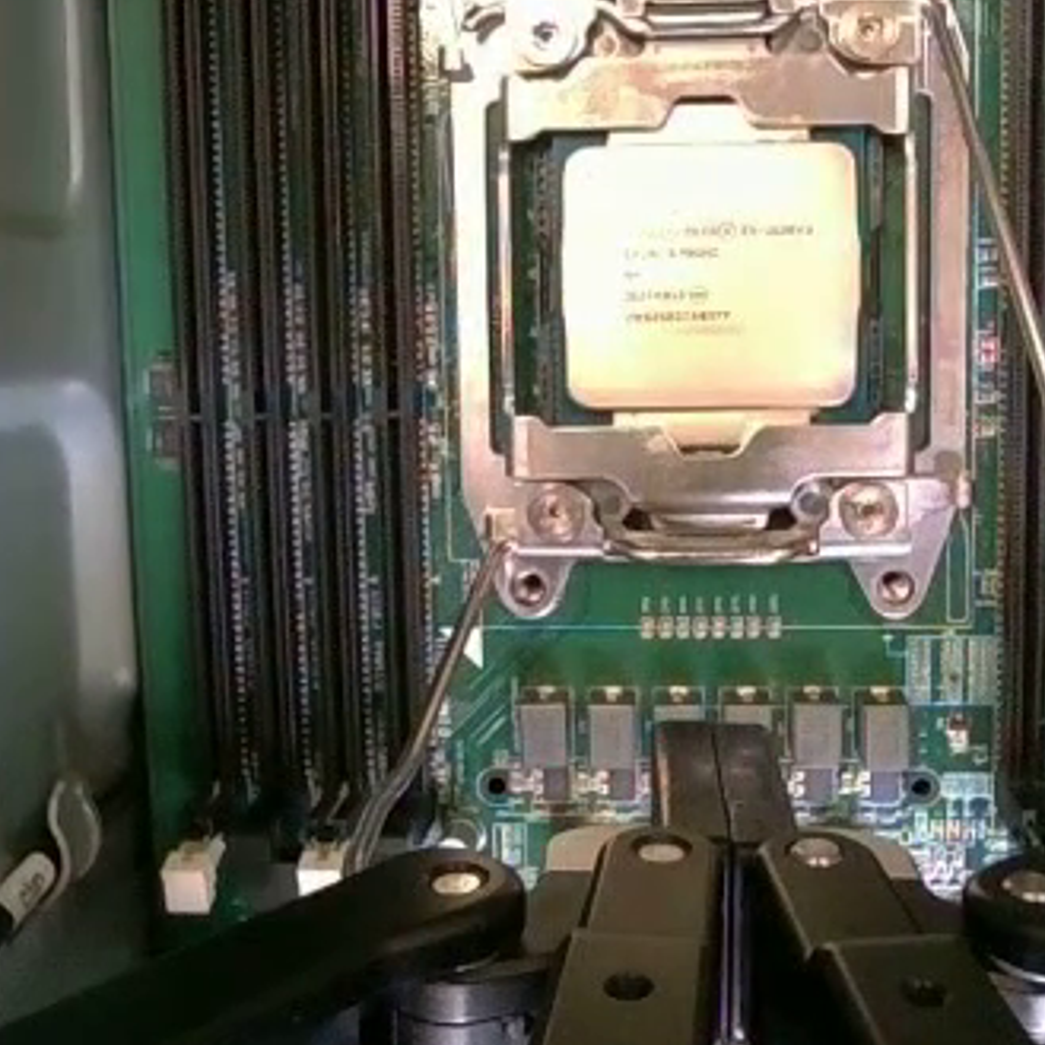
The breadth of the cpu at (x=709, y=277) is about 4.3 centimetres.
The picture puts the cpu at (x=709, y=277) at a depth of 18.0 centimetres.
